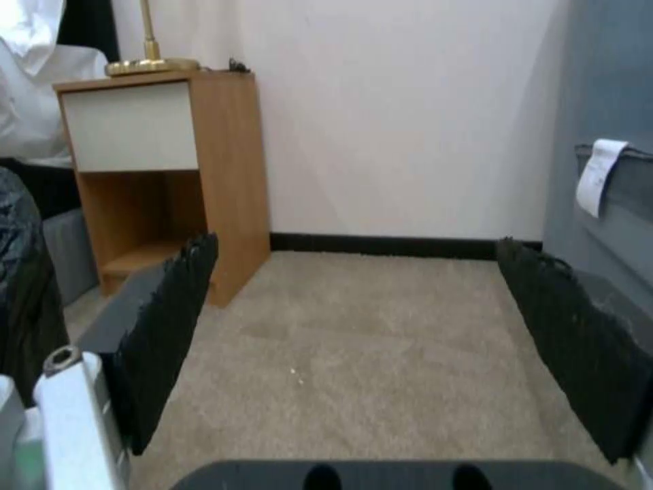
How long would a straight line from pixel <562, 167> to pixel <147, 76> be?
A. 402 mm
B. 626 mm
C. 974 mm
C. 974 mm
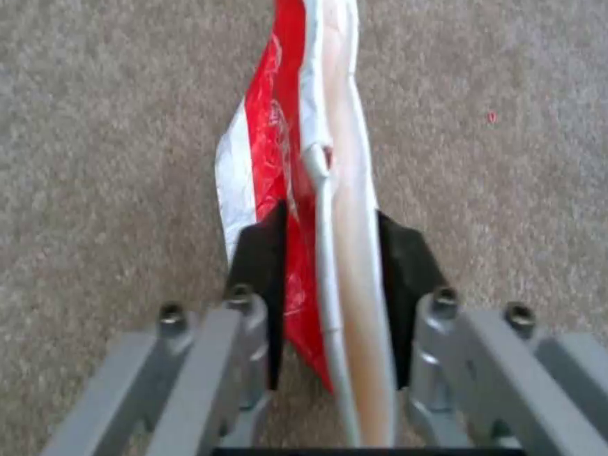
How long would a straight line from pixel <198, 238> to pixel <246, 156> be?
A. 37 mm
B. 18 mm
A. 37 mm
